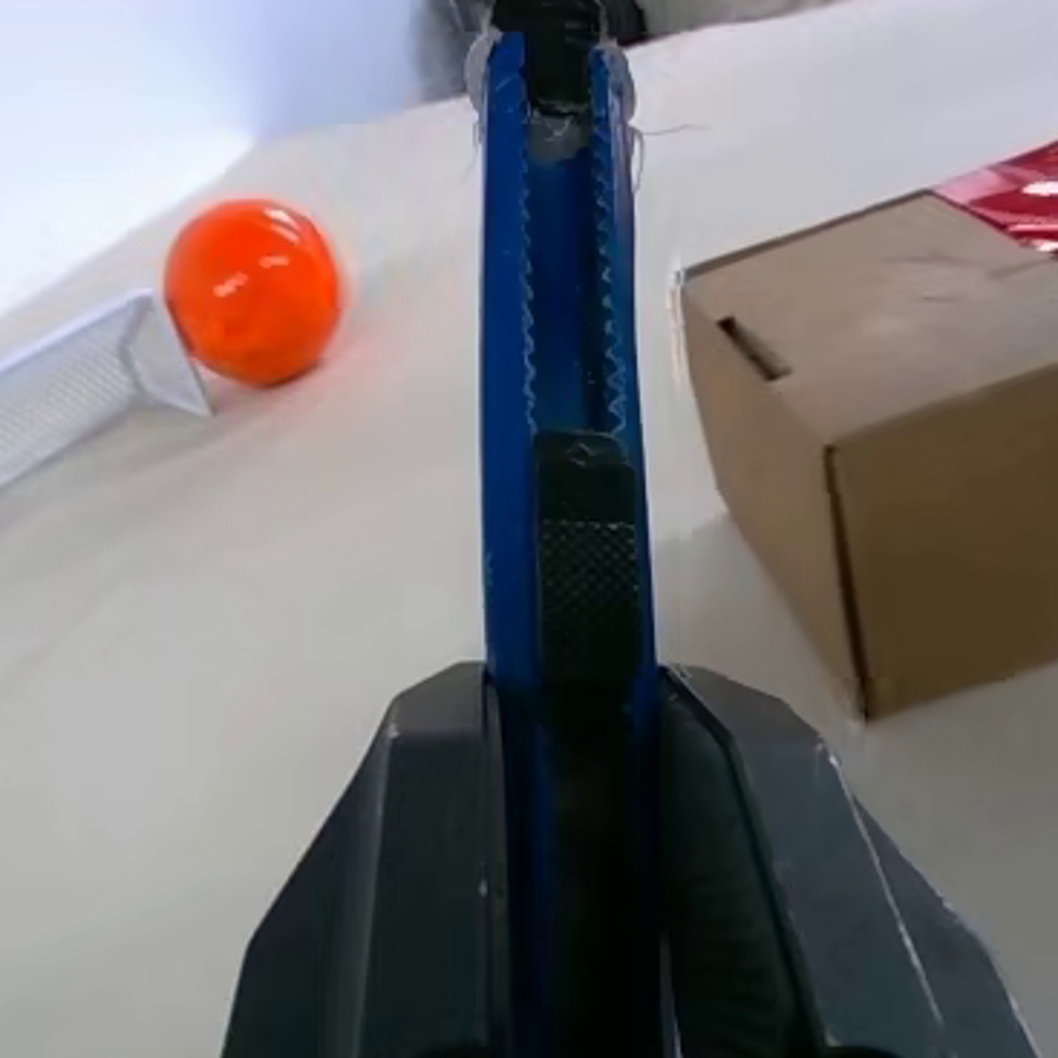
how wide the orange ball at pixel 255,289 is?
6.6 centimetres.
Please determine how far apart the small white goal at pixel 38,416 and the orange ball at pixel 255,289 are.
9.5 centimetres.
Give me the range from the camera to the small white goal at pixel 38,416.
42.9 centimetres.
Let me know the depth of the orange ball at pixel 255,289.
42.4 centimetres.
